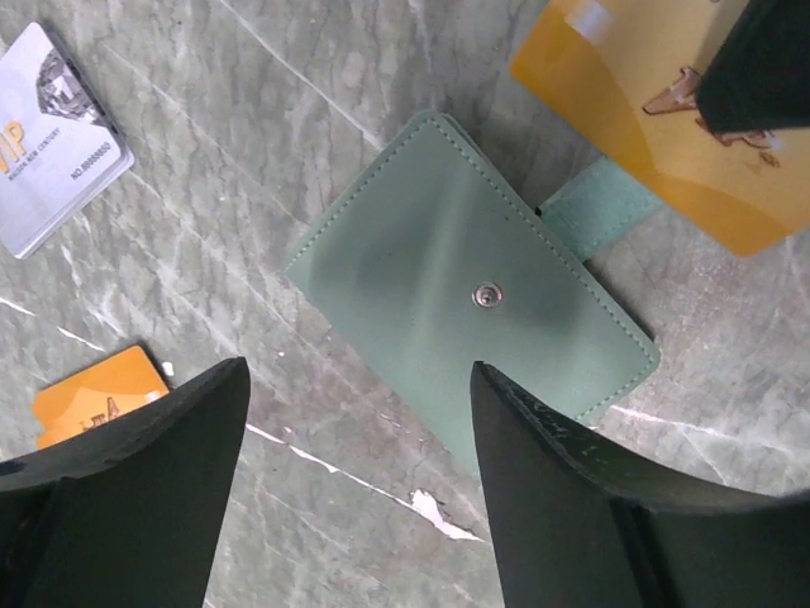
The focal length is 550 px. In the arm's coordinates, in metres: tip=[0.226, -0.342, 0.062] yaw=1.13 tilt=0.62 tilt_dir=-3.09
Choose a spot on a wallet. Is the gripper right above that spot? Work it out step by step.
Wallet: pixel (452, 280)
Going straight down, the gripper lands at: (395, 327)
Gap right in the image: about 0.018 m
Gap up in the image: about 0.018 m
Image right, in the arm's axes = (cos(yaw), sin(yaw)) = (cos(1.13), sin(1.13)) = (0.427, 0.904)
Image up, in the arm's axes = (-sin(yaw), cos(yaw)) = (-0.904, 0.427)
Move = gap right * image right + gap up * image up = 0.018 * (0.427, 0.904) + 0.018 * (-0.904, 0.427) = (-0.009, 0.024) m
Goal = tip + move = (0.226, -0.342) + (-0.009, 0.024) = (0.217, -0.318) m
Length of the move = sqrt((-0.009)^2 + 0.024^2) = 0.026 m
Lined up (within 0.02 m)? 0.026 >= 0.02, so no
